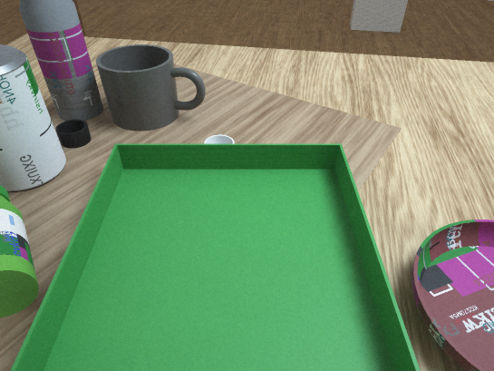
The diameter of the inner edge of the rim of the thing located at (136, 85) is 7 cm.
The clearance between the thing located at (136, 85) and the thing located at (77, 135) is 3 cm.
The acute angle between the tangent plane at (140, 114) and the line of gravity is 1 degree.
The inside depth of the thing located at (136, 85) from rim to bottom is 6 cm.
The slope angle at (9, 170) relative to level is 90 degrees.
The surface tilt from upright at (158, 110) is 1 degree.
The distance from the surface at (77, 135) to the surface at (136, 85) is 8 cm.
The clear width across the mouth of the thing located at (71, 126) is 3 cm.
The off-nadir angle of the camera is 52 degrees.
